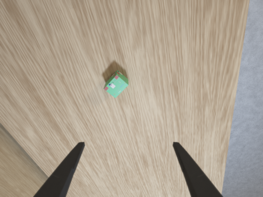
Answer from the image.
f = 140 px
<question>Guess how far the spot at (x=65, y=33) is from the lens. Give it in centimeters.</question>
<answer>38.7 centimeters</answer>
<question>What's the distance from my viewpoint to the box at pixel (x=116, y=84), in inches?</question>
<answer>16.3 inches</answer>
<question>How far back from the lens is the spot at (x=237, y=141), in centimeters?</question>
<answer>179.3 centimeters</answer>
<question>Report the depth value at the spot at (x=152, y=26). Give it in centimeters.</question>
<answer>38.8 centimeters</answer>
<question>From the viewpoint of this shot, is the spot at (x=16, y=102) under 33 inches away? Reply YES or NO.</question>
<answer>YES</answer>
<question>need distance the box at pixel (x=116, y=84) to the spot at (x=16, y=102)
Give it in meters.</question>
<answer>0.374 meters</answer>
